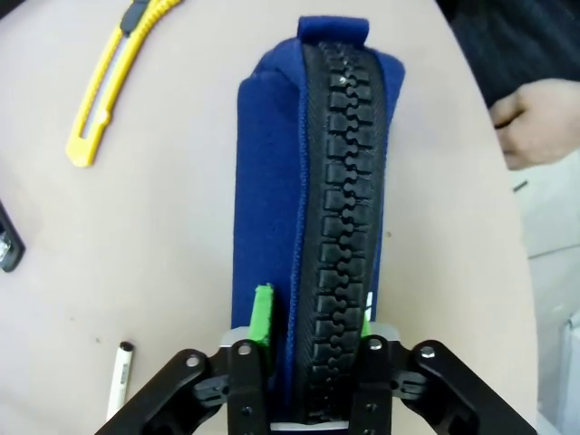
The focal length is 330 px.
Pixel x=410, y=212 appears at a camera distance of 19.3 cm.
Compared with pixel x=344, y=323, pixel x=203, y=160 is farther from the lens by 9.6 cm.
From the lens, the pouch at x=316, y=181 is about 9.7 cm away.
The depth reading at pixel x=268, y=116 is 15.8 cm.
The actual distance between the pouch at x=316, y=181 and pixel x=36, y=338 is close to 26.4 cm.
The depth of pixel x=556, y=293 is 110.5 cm.
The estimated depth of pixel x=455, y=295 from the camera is 19.7 cm.
